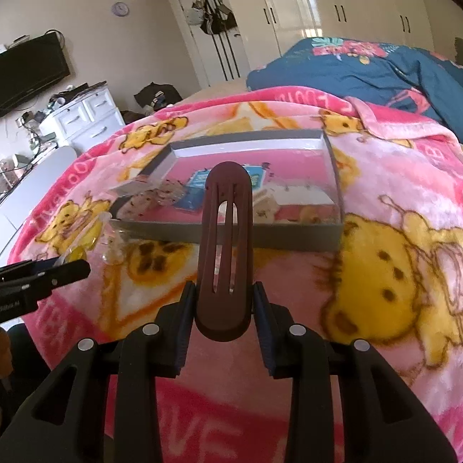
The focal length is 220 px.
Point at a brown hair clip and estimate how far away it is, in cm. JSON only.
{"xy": [224, 307], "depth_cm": 10.1}
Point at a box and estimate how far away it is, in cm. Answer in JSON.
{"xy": [289, 166], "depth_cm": 31.5}
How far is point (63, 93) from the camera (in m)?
1.001
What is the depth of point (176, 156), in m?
0.432
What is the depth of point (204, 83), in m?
2.879
